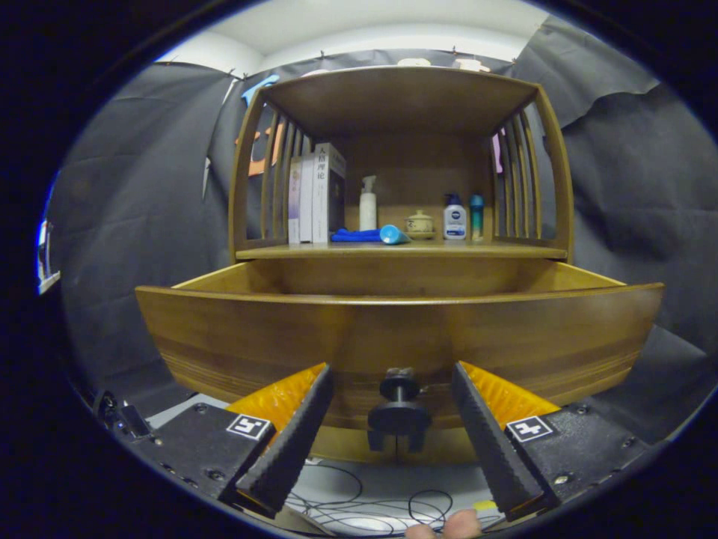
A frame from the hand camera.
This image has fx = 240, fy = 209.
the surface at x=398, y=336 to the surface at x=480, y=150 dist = 73.2 cm
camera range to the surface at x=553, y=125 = 25.8 cm
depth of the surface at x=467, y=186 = 62.5 cm
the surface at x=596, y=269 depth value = 57.6 cm
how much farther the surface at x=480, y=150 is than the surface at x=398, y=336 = 44.4 cm
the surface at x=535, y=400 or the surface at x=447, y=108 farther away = the surface at x=447, y=108
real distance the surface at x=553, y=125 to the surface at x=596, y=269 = 70.5 cm
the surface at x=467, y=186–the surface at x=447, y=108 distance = 28.8 cm
